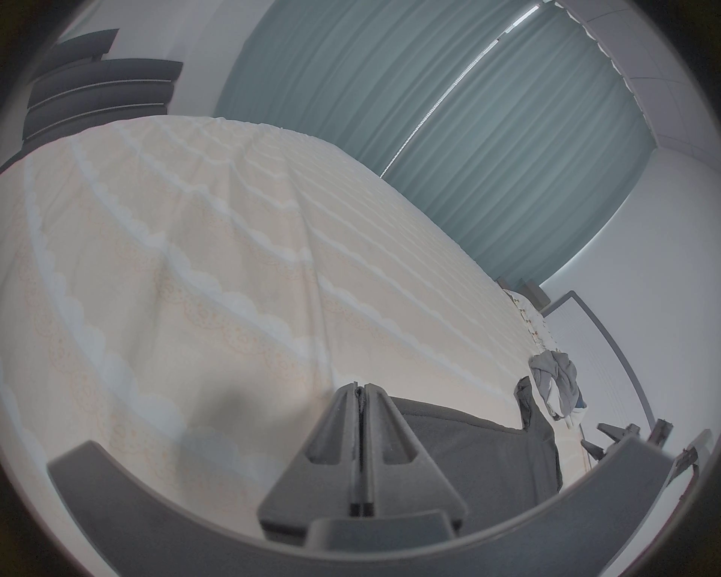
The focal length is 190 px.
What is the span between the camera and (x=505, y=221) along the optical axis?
130.1cm

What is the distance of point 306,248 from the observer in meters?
0.183

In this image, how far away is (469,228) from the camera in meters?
1.400

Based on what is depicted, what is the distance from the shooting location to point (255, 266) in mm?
143

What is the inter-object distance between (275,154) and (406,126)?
4.216 ft

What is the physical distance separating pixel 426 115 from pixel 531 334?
1.596 meters

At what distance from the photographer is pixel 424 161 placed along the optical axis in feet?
3.989

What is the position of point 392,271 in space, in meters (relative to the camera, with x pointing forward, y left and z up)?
(0.283, -0.047, 0.026)

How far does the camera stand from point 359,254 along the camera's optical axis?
0.256 m

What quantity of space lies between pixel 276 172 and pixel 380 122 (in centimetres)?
135.8

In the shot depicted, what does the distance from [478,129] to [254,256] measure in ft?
5.522

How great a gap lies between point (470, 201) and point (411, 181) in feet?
1.583

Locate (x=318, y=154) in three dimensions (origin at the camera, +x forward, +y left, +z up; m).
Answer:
(0.535, 0.131, 0.424)

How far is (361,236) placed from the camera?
0.981 feet

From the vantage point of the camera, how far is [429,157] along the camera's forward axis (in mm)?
1194

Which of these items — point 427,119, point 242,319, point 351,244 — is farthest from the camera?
point 427,119

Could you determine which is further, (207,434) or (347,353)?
(347,353)

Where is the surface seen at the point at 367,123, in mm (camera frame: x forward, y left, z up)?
(1150, -55, 1205)

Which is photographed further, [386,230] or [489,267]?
[489,267]

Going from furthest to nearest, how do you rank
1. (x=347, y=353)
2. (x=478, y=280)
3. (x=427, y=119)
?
(x=427, y=119) → (x=478, y=280) → (x=347, y=353)

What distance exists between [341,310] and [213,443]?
132 millimetres

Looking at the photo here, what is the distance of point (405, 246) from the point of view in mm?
396

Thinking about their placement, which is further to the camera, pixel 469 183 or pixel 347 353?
pixel 469 183
